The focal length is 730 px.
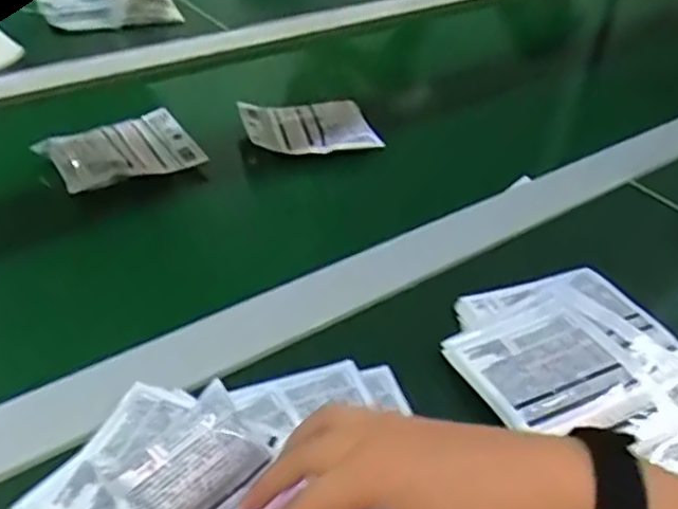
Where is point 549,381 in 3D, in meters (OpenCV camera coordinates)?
(0.136, 0.082, 0.470)

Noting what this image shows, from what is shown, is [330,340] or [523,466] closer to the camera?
[523,466]

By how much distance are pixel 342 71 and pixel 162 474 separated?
1.077 m

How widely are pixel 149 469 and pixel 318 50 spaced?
1.105 m

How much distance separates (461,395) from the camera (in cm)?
47.1

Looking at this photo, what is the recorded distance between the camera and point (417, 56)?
4.224ft

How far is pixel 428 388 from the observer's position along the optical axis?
1.568ft

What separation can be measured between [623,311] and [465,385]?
0.150 metres

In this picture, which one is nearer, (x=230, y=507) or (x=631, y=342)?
(x=230, y=507)

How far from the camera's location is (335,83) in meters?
1.387

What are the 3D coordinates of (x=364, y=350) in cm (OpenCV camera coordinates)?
(1.7, 6.6, 50.1)

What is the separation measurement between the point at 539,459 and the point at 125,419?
252mm

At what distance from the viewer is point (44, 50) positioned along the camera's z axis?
904 mm

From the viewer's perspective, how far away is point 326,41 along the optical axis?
1329 mm

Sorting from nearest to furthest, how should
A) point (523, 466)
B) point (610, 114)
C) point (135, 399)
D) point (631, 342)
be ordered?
point (523, 466) < point (135, 399) < point (631, 342) < point (610, 114)

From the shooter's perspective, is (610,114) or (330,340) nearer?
(330,340)

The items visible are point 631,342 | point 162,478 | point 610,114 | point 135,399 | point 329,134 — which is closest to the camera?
point 162,478

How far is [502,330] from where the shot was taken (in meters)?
0.513

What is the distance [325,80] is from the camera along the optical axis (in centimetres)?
140.1

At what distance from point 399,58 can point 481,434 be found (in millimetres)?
1063

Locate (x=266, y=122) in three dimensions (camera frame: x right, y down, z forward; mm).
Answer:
(-74, -134, 741)

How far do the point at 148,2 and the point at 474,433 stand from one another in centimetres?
77.2

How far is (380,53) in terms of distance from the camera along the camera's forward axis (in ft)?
4.202
